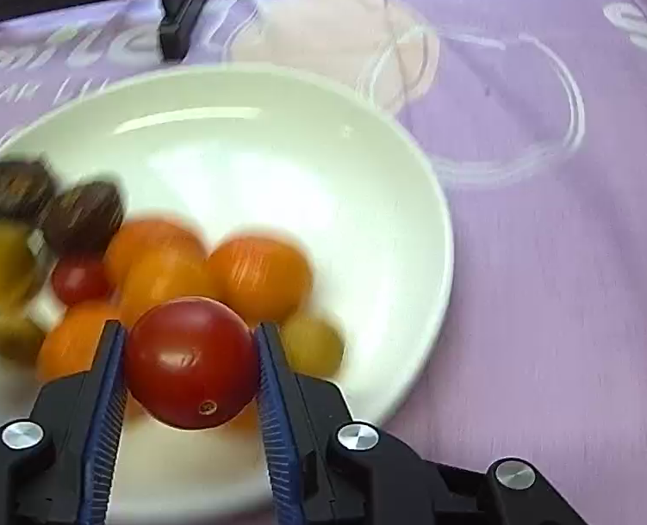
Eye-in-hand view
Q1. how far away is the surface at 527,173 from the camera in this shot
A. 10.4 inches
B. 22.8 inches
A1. A

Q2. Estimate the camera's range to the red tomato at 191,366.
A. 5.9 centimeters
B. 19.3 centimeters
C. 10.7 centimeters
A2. C

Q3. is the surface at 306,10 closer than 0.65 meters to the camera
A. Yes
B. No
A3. A

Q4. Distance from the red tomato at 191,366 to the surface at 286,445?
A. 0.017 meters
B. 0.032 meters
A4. B

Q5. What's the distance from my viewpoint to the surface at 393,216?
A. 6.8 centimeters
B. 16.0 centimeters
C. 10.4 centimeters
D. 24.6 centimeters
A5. D

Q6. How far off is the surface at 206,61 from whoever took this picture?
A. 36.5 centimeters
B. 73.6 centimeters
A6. A

